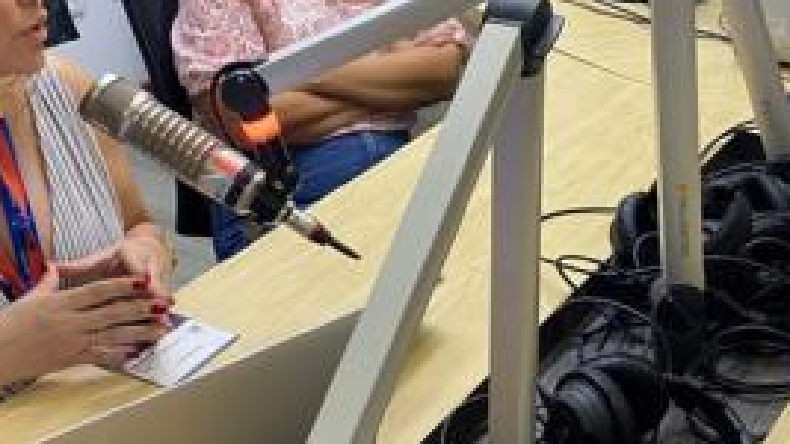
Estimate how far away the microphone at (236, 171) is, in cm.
90.0
